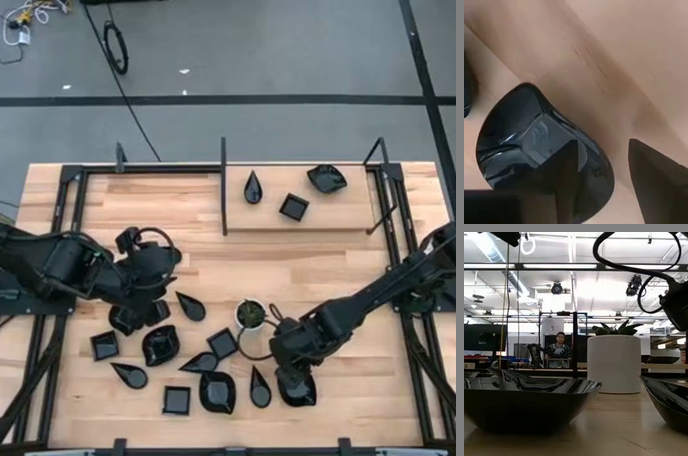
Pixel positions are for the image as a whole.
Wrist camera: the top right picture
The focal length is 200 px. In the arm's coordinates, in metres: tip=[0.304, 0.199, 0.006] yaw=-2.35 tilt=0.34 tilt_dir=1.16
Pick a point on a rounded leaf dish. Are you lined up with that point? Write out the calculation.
Rounded leaf dish: pixel (544, 152)
Going straight down, the gripper lands at: (605, 147)
Offset right in the image ≈ -0.029 m
Offset up in the image ≈ -0.001 m
Image right, in the arm's axes = (cos(yaw), sin(yaw)) = (cos(-2.35), sin(-2.35)) = (-0.703, -0.711)
Image up, in the arm's axes = (-sin(yaw), cos(yaw)) = (0.711, -0.703)
Move = offset right * image right + offset up * image up = -0.029 * (-0.703, -0.711) + (-0.001) * (0.711, -0.703) = (0.020, 0.021) m
Target = tip + move = (0.304, 0.199) + (0.020, 0.021) = (0.324, 0.220) m
Length of the move = sqrt(0.020^2 + 0.021^2) = 0.029 m
Lined up (within 0.02 m)? 0.029 >= 0.02, so no
